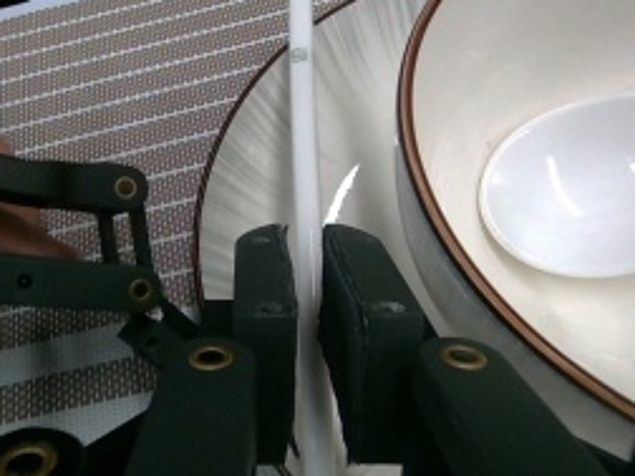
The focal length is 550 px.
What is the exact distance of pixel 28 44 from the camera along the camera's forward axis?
218 millimetres

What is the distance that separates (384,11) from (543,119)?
0.209ft

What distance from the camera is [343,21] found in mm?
170

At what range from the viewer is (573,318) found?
14.6cm

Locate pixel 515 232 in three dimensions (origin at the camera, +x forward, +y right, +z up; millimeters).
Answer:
(137, 47, 1)

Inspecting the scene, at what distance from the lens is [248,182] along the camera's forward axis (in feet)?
0.498

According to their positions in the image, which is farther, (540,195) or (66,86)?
(66,86)

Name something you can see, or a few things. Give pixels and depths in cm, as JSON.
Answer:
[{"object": "small plate", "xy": [255, 177], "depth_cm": 15.4}, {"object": "white chopstick", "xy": [301, 127], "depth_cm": 11.8}, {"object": "bowl", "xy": [543, 41], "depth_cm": 13.2}, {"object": "white spoon", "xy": [621, 190], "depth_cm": 13.1}]

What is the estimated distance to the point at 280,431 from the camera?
7.8 cm

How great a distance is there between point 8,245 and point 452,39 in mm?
102

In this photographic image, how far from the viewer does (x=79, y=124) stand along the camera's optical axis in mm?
196

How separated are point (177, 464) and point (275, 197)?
0.360ft

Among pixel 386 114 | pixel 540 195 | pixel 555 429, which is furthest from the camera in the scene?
pixel 386 114

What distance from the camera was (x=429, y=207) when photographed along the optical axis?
0.086 meters

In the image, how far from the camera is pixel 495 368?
0.068 metres

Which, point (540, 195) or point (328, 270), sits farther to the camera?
point (540, 195)

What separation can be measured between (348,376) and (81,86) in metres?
0.178

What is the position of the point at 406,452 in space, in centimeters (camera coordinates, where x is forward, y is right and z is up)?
(7.3, 1.2, -2.8)
